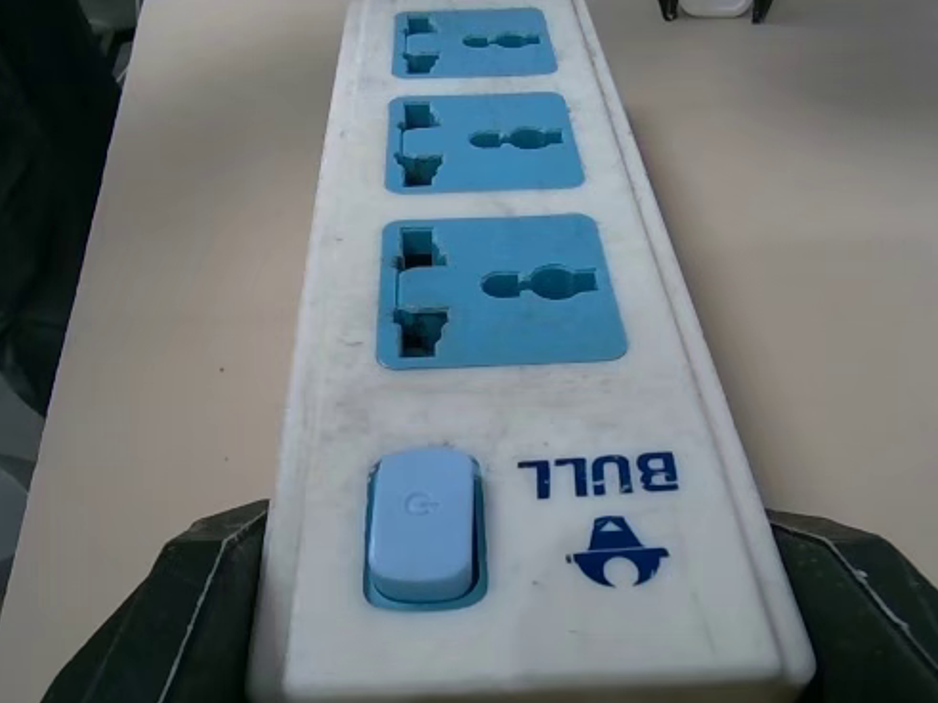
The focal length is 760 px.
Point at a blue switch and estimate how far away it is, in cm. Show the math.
Position in the image: (423, 526)
Edge pixels: (367, 527), (484, 527)
Span in pixels = 484 - 367 = 117 px
Physical span ~ 1.2 cm
Distance from the camera = focal length * physical span / span in pixels = 760 * 1.2 / 117 = 7.8 cm
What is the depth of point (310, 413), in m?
0.090
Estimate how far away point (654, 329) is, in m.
0.096
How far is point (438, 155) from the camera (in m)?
0.122
